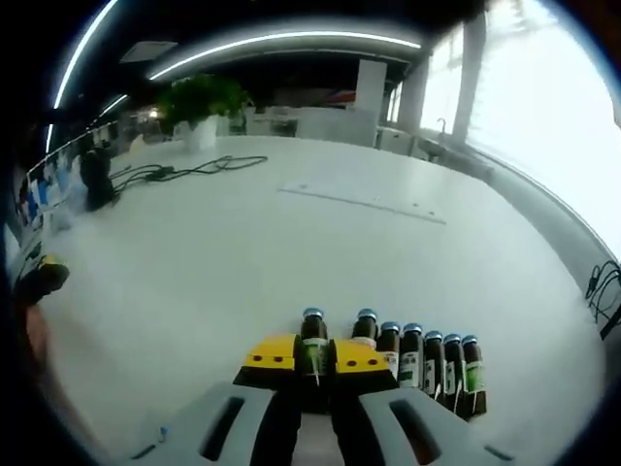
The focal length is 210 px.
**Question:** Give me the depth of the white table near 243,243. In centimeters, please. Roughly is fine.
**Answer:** 22 cm

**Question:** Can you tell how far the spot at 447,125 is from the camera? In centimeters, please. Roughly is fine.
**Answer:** 188 cm

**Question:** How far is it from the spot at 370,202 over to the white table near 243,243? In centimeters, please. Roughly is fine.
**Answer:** 21 cm

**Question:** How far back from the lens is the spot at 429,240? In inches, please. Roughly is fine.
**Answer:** 10 in

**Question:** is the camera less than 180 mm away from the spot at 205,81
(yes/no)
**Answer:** no

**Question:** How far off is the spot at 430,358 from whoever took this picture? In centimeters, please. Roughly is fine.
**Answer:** 11 cm

